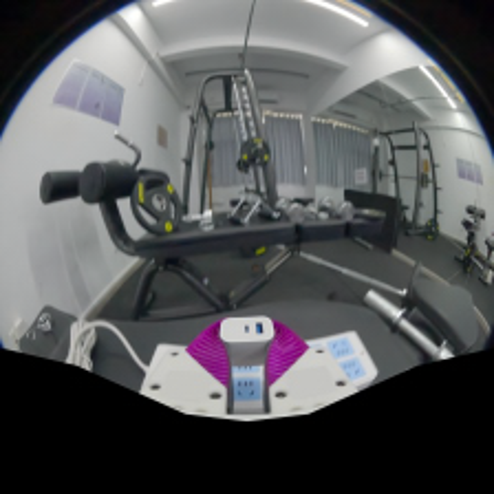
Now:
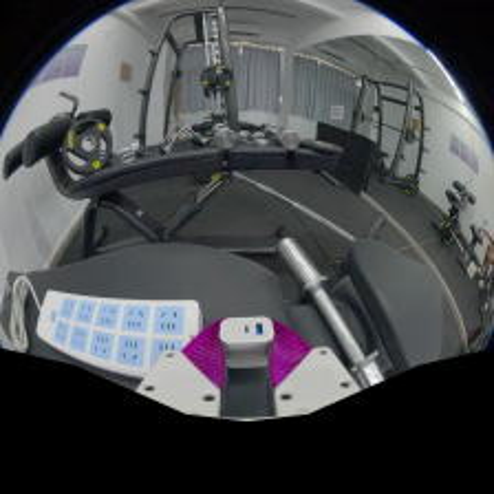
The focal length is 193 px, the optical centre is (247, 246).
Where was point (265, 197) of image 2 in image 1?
[310, 268]
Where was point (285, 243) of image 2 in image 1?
[370, 295]
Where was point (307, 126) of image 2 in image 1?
[334, 195]
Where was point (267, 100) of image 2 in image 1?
[294, 172]
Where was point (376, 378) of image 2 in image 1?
[448, 356]
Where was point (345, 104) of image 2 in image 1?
[365, 166]
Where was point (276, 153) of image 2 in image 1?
[338, 225]
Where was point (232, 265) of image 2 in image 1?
[351, 310]
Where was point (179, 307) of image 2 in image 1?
[342, 337]
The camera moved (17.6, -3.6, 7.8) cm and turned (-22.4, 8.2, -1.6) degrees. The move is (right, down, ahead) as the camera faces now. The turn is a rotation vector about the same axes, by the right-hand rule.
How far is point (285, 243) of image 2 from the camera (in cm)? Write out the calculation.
Match in image 1: (370, 295)
Lens distortion: too large to triangulate
Depth ≈ 40.1 cm
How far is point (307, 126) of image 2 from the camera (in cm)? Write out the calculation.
Match in image 1: (334, 195)
Lens distortion: too large to triangulate
Depth ≈ 382.4 cm
